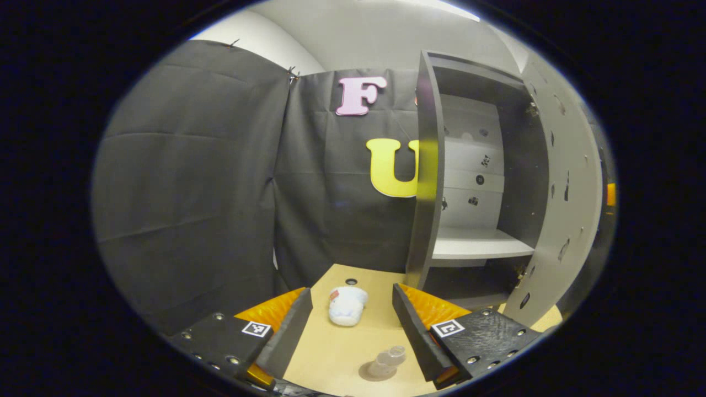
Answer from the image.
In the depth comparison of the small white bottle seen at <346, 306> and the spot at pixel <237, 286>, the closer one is the small white bottle seen at <346, 306>.
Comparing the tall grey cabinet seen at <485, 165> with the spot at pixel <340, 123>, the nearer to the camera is the tall grey cabinet seen at <485, 165>.
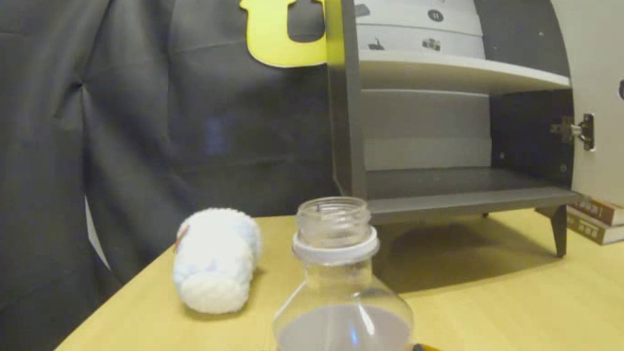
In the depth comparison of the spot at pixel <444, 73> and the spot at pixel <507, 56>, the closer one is the spot at pixel <444, 73>.
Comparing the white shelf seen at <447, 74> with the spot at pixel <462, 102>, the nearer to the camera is the white shelf seen at <447, 74>.
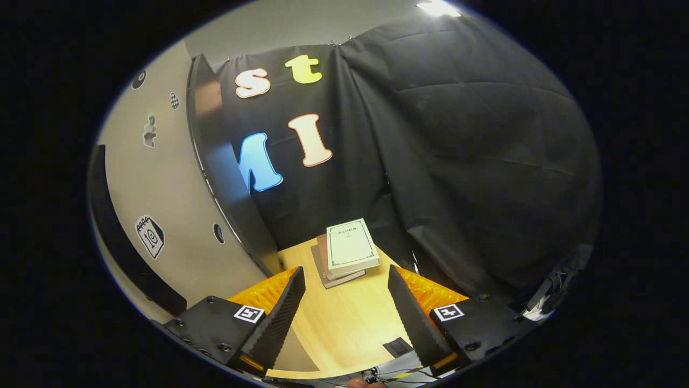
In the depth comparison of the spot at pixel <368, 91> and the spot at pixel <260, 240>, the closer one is the spot at pixel <260, 240>.
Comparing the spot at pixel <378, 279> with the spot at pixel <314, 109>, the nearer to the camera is the spot at pixel <378, 279>.
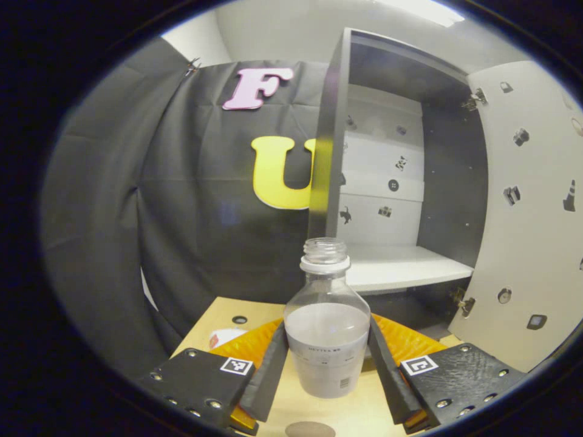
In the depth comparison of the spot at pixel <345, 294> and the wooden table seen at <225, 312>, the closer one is the spot at pixel <345, 294>.
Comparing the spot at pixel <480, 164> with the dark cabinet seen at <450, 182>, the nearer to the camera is the spot at pixel <480, 164>.
